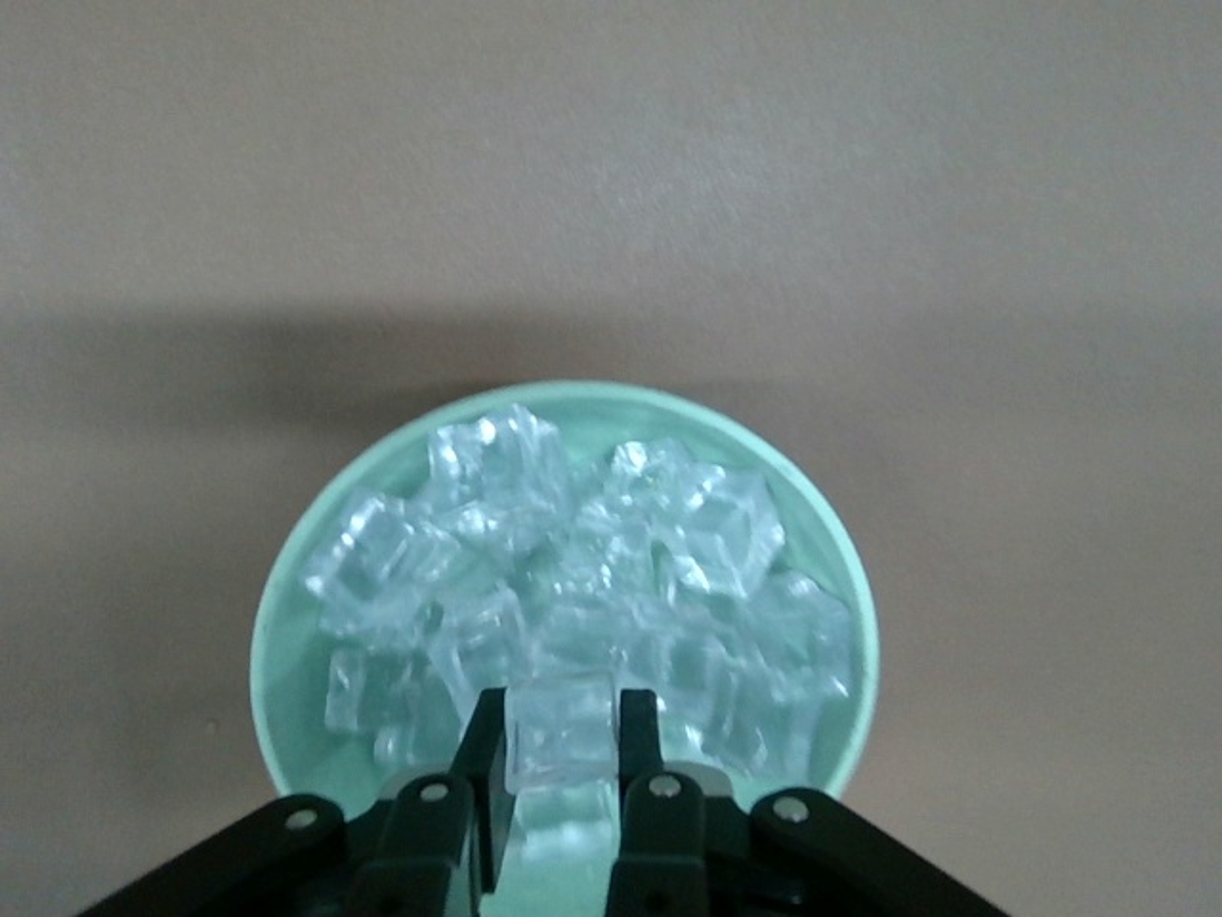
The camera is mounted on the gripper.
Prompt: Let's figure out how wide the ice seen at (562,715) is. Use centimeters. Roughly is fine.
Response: 2 cm wide.

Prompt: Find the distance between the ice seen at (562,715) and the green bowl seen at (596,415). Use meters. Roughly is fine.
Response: Roughly 0.06 m in a straight line.

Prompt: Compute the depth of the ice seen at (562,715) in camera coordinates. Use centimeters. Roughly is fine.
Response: Maybe 15 cm.

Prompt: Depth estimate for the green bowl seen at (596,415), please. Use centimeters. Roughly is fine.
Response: Somewhere near 16 cm.

